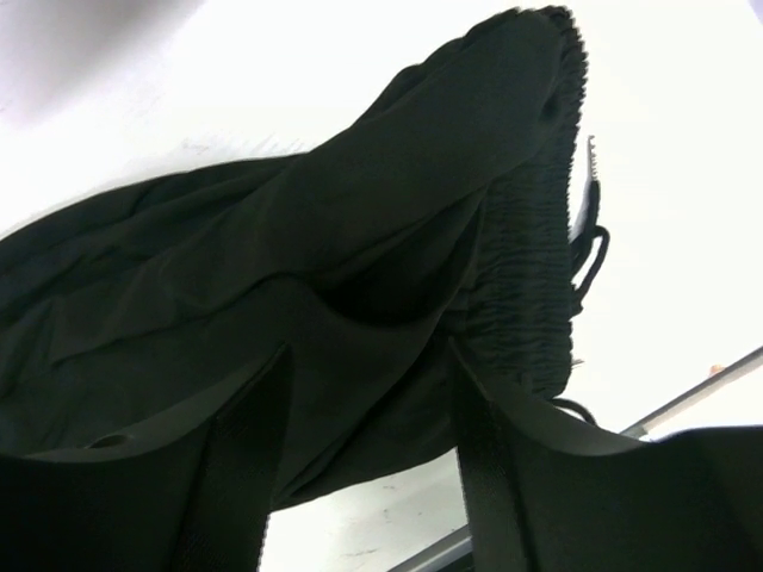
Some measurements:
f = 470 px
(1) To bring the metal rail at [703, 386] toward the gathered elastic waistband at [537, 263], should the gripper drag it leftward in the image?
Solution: yes
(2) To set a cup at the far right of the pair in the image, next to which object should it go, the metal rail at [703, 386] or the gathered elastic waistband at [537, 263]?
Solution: the metal rail
